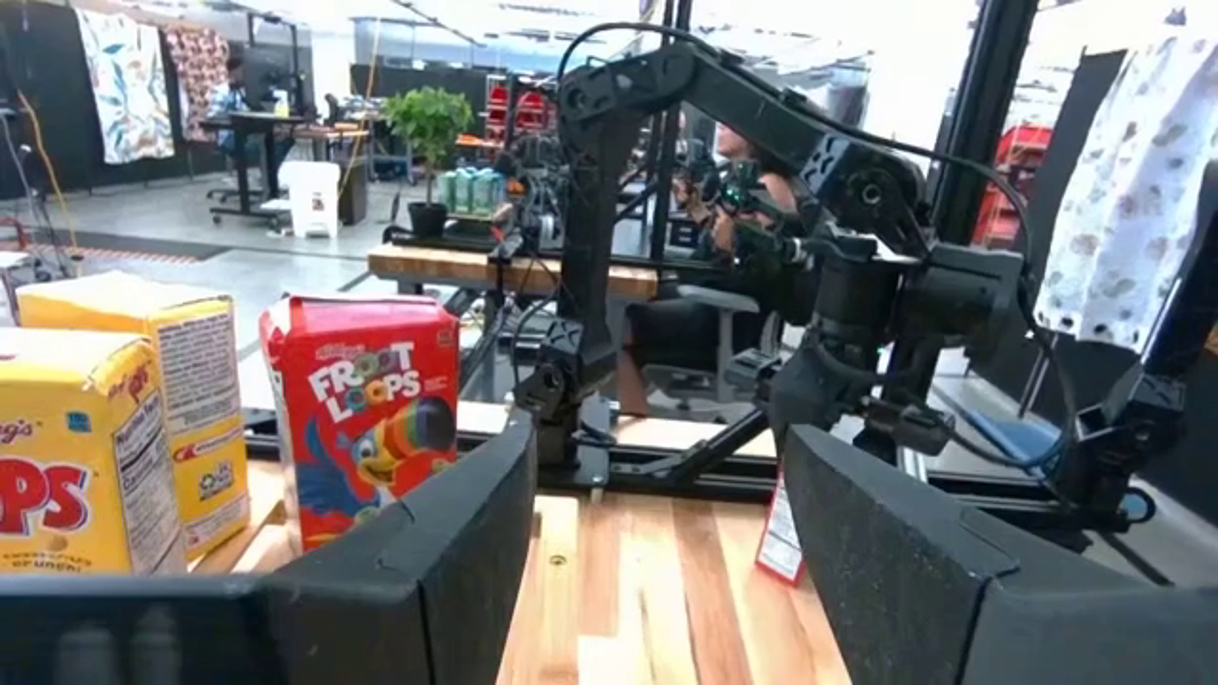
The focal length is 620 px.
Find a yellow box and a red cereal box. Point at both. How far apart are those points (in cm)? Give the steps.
Yellow box: at (179, 314), depth ≈ 25.6 cm
Red cereal box: at (362, 352), depth ≈ 26.3 cm
Offset in the image plane ≈ 7.6 cm
Depth offset = 26.3 − 25.6 = 0.7 cm
Straight-line distance = √(offset in the image plane² + depth offset²) = √(7.6² + 0.7²) = 7.6 cm
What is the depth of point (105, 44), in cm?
447.8
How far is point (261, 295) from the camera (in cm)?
354.4
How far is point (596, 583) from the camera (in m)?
0.540
